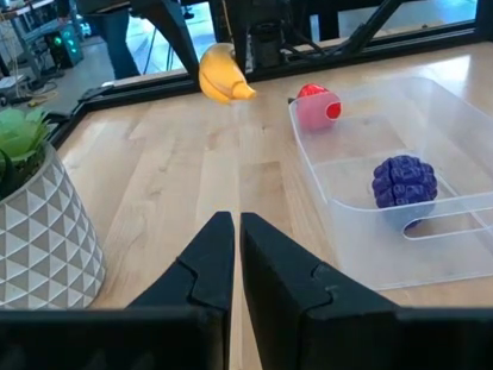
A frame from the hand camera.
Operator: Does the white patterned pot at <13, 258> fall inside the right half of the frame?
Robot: No.
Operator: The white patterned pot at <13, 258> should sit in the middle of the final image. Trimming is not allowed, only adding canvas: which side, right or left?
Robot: Left.
